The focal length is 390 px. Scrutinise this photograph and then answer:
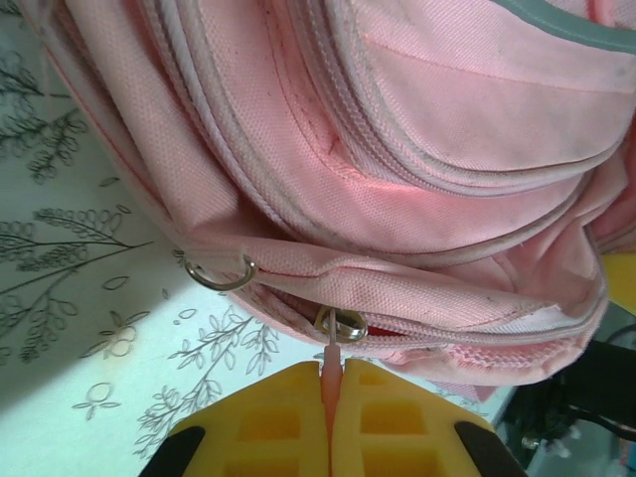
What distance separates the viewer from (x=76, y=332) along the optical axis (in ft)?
0.329

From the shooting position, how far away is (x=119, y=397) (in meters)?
0.109

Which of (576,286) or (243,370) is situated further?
(576,286)

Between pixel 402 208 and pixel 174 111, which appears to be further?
pixel 402 208

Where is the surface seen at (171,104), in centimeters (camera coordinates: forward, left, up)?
(7.4, 2.9, 2.6)

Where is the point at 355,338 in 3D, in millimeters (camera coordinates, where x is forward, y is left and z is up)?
(95, -8, -24)

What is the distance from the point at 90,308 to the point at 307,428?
0.236ft

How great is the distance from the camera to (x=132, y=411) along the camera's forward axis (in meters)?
0.112

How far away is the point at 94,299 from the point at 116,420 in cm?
3.7

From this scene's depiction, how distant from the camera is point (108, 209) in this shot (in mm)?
102

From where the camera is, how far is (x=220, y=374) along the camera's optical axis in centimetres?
13.0

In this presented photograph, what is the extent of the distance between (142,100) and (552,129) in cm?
13.9

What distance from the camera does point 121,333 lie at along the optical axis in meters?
0.108

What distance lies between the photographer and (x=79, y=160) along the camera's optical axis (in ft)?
0.315

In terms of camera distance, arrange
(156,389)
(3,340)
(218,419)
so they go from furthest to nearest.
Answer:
(156,389) → (3,340) → (218,419)

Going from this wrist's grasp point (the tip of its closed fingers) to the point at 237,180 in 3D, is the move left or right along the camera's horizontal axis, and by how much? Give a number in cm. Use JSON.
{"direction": "left", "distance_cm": 2.0}

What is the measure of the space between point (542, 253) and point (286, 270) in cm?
14.6

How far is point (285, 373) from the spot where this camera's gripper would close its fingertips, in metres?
0.015

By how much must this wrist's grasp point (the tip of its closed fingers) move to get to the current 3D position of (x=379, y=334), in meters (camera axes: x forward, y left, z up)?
(0.006, -0.013, 0.010)

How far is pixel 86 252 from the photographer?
10.0 cm

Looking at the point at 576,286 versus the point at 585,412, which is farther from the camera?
the point at 585,412

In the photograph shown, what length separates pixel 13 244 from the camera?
90 millimetres

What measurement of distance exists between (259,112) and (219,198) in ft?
0.065

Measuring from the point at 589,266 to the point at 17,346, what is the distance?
0.708 ft

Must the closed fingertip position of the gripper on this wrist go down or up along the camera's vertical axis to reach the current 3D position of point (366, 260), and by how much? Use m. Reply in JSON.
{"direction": "up", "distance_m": 0.029}

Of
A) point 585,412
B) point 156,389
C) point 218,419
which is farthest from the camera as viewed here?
point 585,412

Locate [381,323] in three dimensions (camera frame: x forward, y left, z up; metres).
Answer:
(0.095, -0.015, -0.021)
